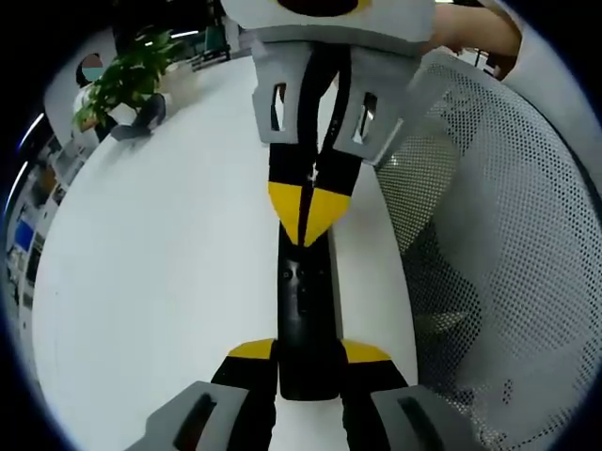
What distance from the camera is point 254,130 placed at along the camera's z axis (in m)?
0.255

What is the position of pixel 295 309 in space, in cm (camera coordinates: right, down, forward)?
(-1.0, 4.7, 13.1)

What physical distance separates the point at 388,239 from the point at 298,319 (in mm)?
100

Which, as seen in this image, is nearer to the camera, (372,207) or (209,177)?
(372,207)

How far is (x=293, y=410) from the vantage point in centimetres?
10.2

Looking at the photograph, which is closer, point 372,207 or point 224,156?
point 372,207

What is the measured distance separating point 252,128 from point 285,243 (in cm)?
21.4

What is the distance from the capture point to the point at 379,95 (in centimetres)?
7.5

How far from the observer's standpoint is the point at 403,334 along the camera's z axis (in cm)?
12.6

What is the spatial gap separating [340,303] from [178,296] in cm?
13.9

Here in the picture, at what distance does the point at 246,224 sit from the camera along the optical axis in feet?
0.574

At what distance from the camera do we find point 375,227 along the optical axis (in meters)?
0.169

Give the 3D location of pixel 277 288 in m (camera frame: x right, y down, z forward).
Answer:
(-0.024, 0.035, 0.142)

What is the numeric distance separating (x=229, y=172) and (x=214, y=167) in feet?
0.091

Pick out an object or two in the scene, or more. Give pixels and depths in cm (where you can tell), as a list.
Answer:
- potted plant [127,80]
- white bench [160,263]: 15.7 cm
- white mesh chair [499,235]
- black remote [306,310]: 13.0 cm

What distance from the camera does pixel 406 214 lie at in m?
0.222

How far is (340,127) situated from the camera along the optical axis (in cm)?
9.1

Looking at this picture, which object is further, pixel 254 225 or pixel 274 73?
pixel 254 225
